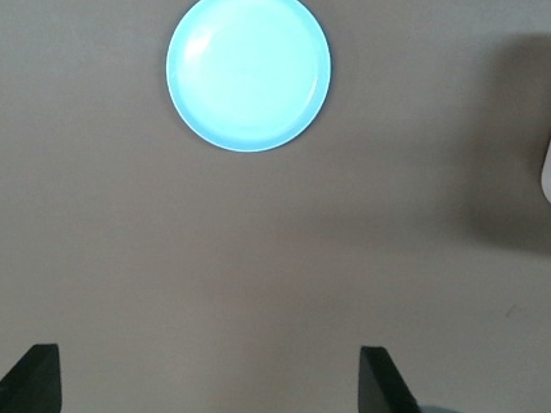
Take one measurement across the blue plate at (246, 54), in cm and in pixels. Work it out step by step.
True size: about 18.5 cm
Opposite edges: (166, 67), (330, 67)
Size in the image = 330 - 166 = 164 px
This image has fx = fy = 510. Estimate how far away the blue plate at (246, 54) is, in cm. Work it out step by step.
Depth = focal length * true size / size in the image = 510 * 18.5 / 164 = 57.5 cm
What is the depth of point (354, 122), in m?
0.60
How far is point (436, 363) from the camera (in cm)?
65.6
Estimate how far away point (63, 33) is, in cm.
58.7
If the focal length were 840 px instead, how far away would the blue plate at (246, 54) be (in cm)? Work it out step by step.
Depth = focal length * true size / size in the image = 840 * 18.5 / 164 = 94.8 cm
